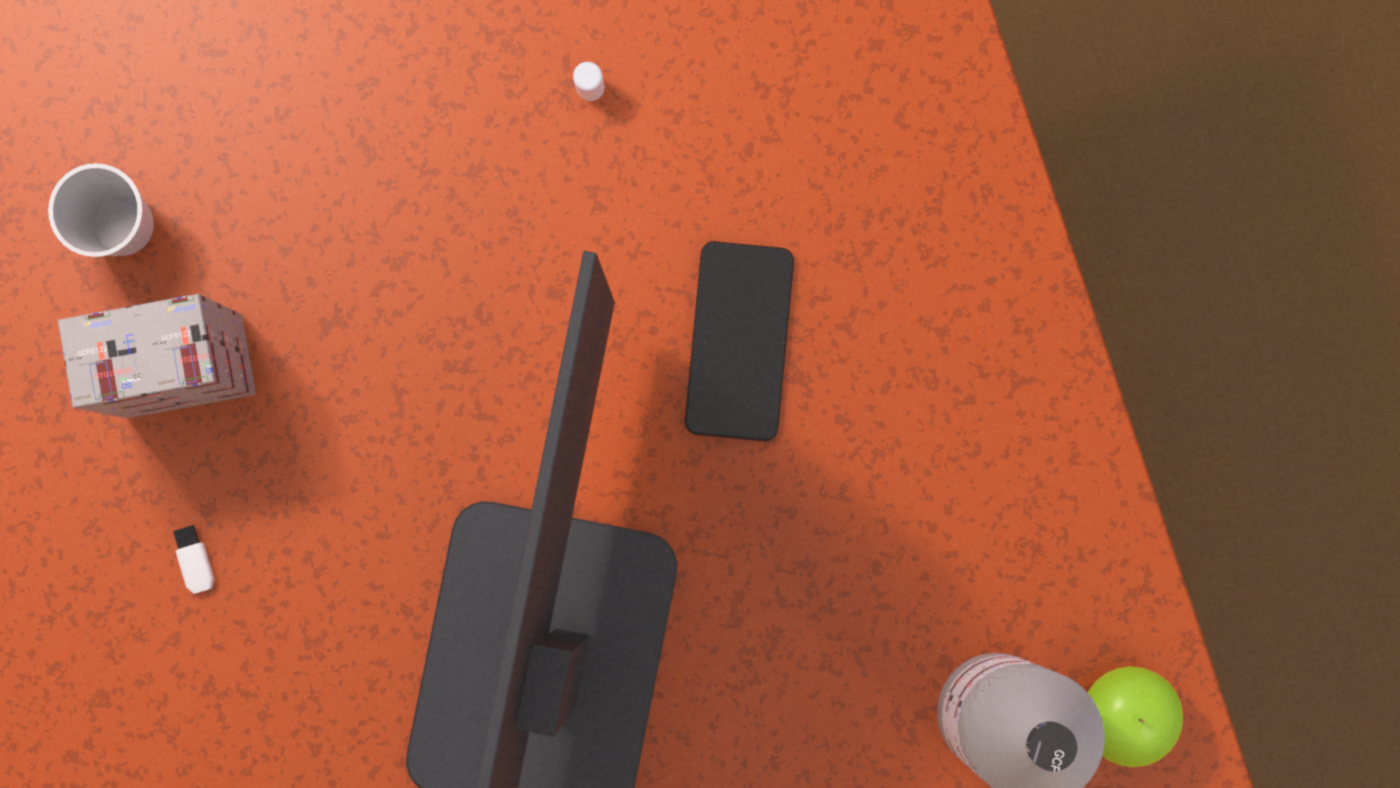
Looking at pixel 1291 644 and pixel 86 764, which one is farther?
pixel 1291 644

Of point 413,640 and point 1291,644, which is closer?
point 413,640

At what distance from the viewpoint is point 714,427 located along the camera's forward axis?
192.5 cm

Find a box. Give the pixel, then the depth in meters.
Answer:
[156, 357], 1.768 meters

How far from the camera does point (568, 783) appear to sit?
1909mm

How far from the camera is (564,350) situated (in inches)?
60.33

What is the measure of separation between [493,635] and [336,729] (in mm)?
136

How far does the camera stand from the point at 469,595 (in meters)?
1.917

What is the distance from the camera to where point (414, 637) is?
1925 millimetres

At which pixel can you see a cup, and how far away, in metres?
[99, 212], 1.938 metres

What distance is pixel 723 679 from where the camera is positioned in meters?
1.923

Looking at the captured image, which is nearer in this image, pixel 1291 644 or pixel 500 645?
pixel 500 645

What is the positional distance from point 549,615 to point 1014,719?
34.9cm

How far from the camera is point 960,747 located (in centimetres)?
177.0

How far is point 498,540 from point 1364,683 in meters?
1.258

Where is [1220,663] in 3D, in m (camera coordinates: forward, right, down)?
(2.807, 0.563, 0.292)

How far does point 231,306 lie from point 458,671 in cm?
32.1

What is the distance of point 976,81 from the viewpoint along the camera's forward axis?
1.947 m

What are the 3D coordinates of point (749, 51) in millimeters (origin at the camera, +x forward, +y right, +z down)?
(1948, 37, -257)
